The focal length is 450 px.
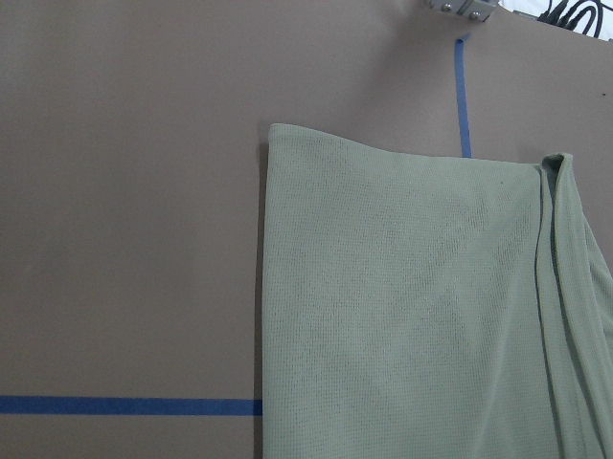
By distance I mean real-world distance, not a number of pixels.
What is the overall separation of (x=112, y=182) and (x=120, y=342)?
0.359ft

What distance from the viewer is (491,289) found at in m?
0.368

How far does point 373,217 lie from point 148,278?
17.4 cm

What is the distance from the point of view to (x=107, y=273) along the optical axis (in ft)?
0.951

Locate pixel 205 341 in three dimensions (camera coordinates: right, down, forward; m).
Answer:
(-0.067, 0.073, 0.295)

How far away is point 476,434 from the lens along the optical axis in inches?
12.81

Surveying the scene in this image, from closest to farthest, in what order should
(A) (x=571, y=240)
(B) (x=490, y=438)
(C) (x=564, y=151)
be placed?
(B) (x=490, y=438) → (A) (x=571, y=240) → (C) (x=564, y=151)

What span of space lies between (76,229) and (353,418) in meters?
0.224

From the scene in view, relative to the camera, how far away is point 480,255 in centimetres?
37.4

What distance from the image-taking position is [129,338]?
0.282 m

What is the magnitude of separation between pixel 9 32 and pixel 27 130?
0.080 metres

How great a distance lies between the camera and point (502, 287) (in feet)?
1.220

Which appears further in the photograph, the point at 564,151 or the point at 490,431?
the point at 564,151

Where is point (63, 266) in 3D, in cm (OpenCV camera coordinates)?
(-15.5, 2.2, 28.4)

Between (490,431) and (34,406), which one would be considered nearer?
(34,406)

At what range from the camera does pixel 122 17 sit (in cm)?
34.7

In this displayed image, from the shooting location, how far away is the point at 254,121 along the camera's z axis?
1.160 ft

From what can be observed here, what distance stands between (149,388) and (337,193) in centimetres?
19.1

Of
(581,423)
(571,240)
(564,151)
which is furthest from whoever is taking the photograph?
(564,151)

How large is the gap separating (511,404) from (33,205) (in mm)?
372

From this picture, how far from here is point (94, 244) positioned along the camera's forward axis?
0.293 metres

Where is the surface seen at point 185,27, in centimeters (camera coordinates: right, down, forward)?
(-9.8, -16.6, 36.0)

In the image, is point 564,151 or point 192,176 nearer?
point 192,176
